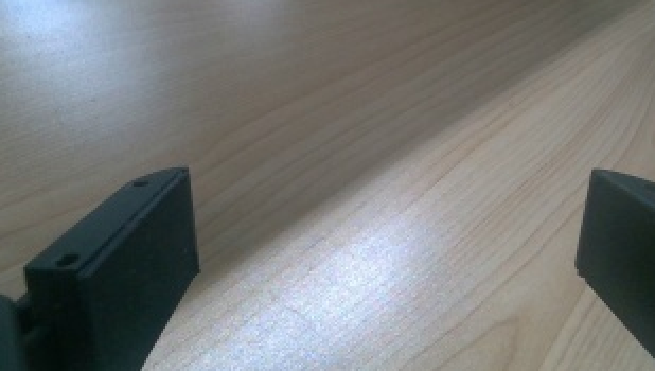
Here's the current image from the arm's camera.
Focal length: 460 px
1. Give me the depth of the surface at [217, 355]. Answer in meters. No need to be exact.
0.14
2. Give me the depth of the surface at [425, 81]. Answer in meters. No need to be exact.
0.24
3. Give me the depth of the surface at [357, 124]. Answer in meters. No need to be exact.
0.21
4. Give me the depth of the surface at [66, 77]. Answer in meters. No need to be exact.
0.21
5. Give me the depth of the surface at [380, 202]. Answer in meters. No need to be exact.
0.18
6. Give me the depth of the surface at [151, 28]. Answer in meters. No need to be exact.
0.24
